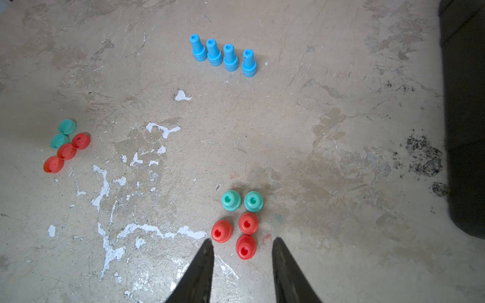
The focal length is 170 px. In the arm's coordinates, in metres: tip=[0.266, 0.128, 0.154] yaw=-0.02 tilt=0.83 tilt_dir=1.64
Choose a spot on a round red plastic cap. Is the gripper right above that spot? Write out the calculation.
Round red plastic cap: at (248, 220)
Going straight down, the gripper lands at: (250, 233)
Error right in the image ≈ -0.003 m
Error up in the image ≈ 0.014 m
Image right, in the arm's axes = (cos(yaw), sin(yaw)) = (cos(-0.02), sin(-0.02)) = (1.000, -0.020)
Image up, in the arm's axes = (-sin(yaw), cos(yaw)) = (0.020, 1.000)
Move = error right × image right + error up × image up = -0.003 × (1.000, -0.020) + 0.014 × (0.020, 1.000) = (-0.003, 0.014) m
Goal = tip + move = (0.266, 0.128) + (-0.003, 0.014) = (0.263, 0.142) m
Length of the move = √((-0.003)² + 0.014²) = 0.014 m
Lined up (within 0.02 m)? 0.014 < 0.02, so yes
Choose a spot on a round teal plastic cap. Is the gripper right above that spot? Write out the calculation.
Round teal plastic cap: at (253, 199)
Going straight down, the gripper lands at: (250, 233)
Error right in the image ≈ 0.003 m
Error up in the image ≈ 0.037 m
Image right, in the arm's axes = (cos(yaw), sin(yaw)) = (cos(-0.02), sin(-0.02)) = (1.000, -0.020)
Image up, in the arm's axes = (-sin(yaw), cos(yaw)) = (0.020, 1.000)
Move = error right × image right + error up × image up = 0.003 × (1.000, -0.020) + 0.037 × (0.020, 1.000) = (0.004, 0.037) m
Goal = tip + move = (0.266, 0.128) + (0.004, 0.037) = (0.270, 0.165) m
Length of the move = √(0.004² + 0.037²) = 0.037 m
Lined up (within 0.02 m)? 0.037 ≥ 0.02, so no
